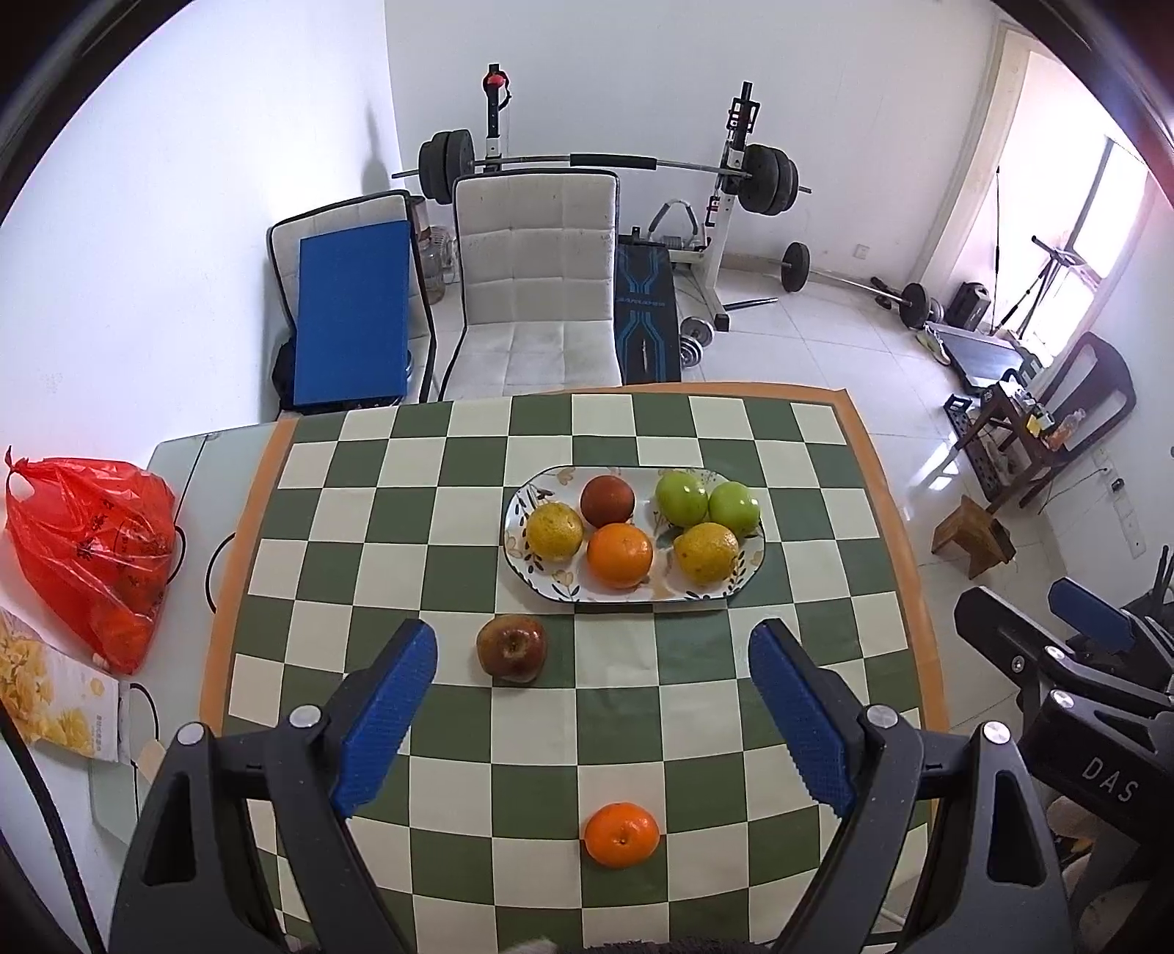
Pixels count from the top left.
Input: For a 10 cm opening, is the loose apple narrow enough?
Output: Yes
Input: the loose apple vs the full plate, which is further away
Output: full plate
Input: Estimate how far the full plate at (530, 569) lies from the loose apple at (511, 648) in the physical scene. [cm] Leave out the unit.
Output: 10
